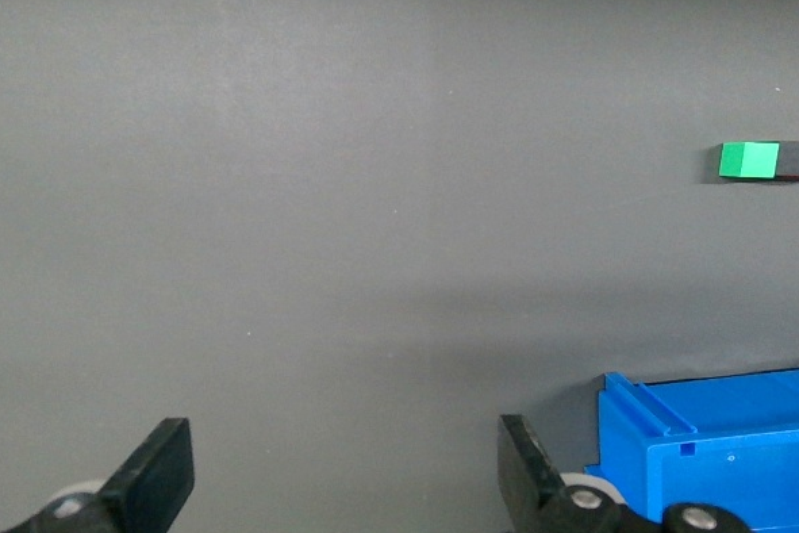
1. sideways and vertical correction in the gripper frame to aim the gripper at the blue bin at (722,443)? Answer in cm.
31.6 centimetres to the right / 13.3 centimetres down
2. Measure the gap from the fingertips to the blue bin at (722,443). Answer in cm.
45.0 centimetres
